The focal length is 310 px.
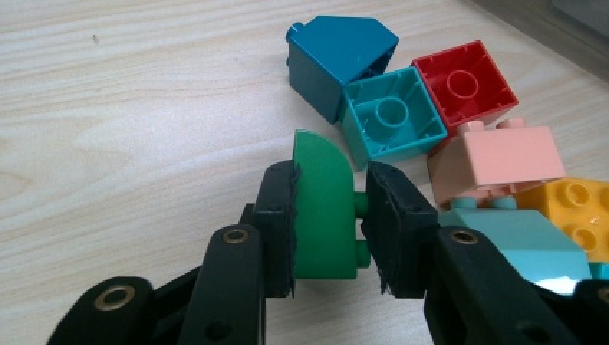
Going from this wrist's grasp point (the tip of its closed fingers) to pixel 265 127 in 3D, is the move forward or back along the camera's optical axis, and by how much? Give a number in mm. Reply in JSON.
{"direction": "forward", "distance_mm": 27}

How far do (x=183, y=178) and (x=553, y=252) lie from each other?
13.4 cm

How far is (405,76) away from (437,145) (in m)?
0.031

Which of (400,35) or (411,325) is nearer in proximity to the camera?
(411,325)

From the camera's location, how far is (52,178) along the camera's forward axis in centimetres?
13.2

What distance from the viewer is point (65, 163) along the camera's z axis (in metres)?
0.134

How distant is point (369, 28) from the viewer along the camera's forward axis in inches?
4.66

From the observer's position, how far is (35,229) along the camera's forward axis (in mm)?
126

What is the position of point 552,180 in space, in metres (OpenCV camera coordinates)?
(0.085, 0.003, 0.106)

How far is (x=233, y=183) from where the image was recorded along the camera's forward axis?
0.436ft

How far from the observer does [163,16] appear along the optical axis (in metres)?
0.157

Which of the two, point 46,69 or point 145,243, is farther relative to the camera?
point 46,69

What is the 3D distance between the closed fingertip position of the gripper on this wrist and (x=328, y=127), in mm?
39

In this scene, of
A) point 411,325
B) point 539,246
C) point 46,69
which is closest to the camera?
point 539,246

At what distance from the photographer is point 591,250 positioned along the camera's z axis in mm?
107

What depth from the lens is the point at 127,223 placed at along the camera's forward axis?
127 millimetres

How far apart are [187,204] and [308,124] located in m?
0.063

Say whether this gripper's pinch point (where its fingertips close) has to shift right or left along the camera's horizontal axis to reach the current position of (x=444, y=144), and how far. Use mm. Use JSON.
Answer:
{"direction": "right", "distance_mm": 45}

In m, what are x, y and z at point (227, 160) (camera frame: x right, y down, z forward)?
(-0.033, -0.005, 0.136)

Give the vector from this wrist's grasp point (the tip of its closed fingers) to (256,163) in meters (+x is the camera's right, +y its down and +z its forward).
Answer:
(-0.030, -0.012, 0.022)

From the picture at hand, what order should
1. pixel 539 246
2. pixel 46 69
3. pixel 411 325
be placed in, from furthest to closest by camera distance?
pixel 46 69 → pixel 411 325 → pixel 539 246

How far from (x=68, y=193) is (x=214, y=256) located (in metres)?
0.106

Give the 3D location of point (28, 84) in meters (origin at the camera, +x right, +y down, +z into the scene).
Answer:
(-0.129, -0.041, 0.145)

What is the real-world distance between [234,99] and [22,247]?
0.105 m

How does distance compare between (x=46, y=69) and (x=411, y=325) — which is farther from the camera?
(x=46, y=69)

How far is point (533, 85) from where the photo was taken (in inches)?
5.89

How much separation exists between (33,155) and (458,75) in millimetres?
184
